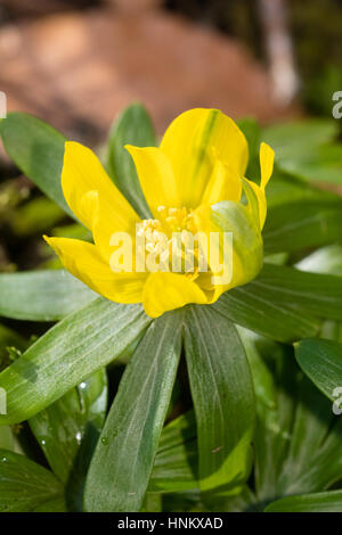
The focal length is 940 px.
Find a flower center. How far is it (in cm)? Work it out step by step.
Position in the image: (171, 240)
Opposite edges: (157, 208), (193, 278)
Size in the image = sqrt((193 - 157)^2 + (278 - 208)^2) = 79 px
True size: about 1.0 cm
Depth = focal length * true size / size in the image = 940 * 1.0 / 79 = 11.9 cm
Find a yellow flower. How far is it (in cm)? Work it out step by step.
Position in the image: (177, 206)
Opposite edges: (65, 265), (273, 156)
Size in the image = sqrt((273 - 65)^2 + (265 - 156)^2) = 235 px
True size: about 3.1 cm
Depth = focal length * true size / size in the image = 940 * 3.1 / 235 = 12.4 cm
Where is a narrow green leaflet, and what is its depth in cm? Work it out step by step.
Position in the image: (135, 420)
Opposite edges: (105, 509), (176, 311)
Size in the image = sqrt((176 - 105)^2 + (509 - 311)^2) = 210 px
True size: about 2.7 cm
Depth = focal length * true size / size in the image = 940 * 2.7 / 210 = 12.1 cm
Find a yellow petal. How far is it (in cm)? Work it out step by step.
Position in the image: (97, 271)
Opposite edges: (43, 237), (140, 298)
Size in the image = sqrt((140 - 43)^2 + (298 - 237)^2) = 115 px
True size: about 1.4 cm
Depth = focal length * true size / size in the image = 940 * 1.4 / 115 = 11.4 cm
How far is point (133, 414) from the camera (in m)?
0.12
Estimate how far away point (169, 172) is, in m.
0.13
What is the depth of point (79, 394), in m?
0.13
